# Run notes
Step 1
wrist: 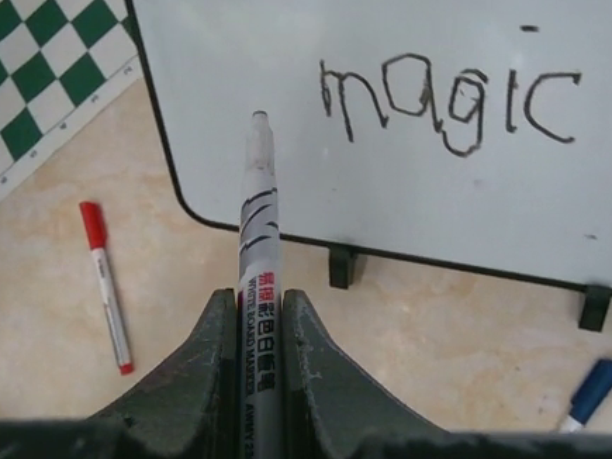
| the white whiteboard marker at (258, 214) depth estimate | 0.153 m. |
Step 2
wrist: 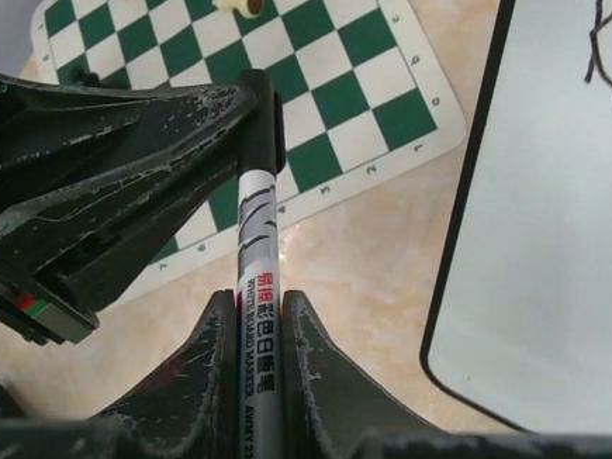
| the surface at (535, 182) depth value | 0.270 m. |
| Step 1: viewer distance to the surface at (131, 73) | 0.494 m. |
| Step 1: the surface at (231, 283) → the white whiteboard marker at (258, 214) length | 0.297 m. |
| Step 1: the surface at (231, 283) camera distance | 0.444 m. |
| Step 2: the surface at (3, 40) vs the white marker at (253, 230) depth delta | 0.469 m. |
